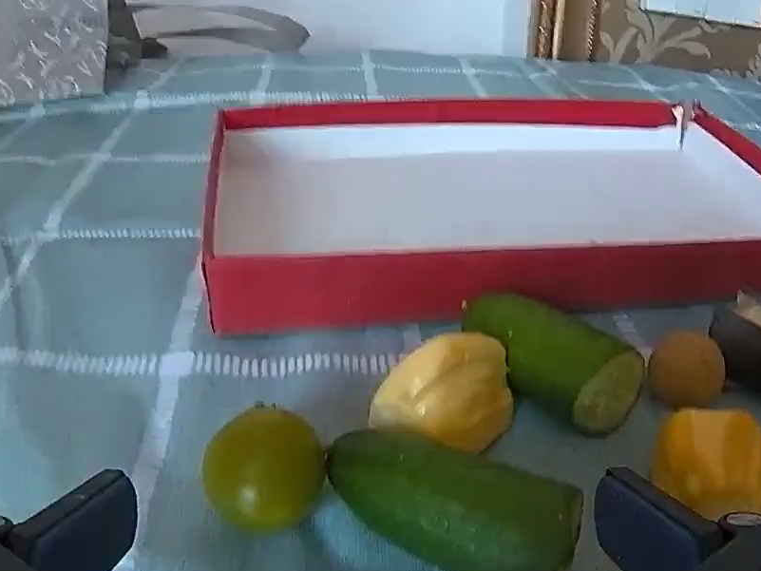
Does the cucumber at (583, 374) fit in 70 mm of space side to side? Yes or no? Yes.
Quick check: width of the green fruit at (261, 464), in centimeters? 3.2 cm.
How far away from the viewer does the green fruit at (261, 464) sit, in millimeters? 181 mm.
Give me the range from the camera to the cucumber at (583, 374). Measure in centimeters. 21.7 cm.
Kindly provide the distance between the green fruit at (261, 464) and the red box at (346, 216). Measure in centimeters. 19.5 cm.
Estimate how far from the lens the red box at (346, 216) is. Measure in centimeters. 35.5 cm.
